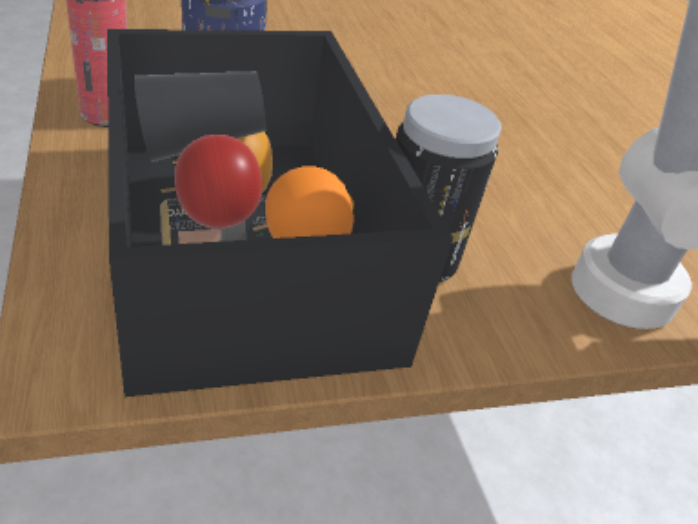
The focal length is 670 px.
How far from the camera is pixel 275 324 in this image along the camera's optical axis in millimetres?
420

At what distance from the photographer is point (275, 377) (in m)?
0.455

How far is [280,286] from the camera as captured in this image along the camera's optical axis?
15.70 inches

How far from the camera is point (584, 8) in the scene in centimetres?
112.9

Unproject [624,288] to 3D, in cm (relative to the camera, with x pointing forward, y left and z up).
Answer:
(53.6, -21.0, -2.0)

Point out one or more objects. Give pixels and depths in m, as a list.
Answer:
- can (88, 30): 0.595 m
- cup (197, 108): 0.485 m

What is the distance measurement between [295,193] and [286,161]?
25.2cm

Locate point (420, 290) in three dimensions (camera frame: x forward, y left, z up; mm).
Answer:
(434, -45, -18)

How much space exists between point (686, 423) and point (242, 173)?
1307 mm

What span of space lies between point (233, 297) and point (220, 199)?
83mm

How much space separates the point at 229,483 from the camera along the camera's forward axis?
1.167m

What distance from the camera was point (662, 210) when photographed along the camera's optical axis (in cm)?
48.4

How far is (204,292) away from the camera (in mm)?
385

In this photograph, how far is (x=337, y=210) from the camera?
0.420m
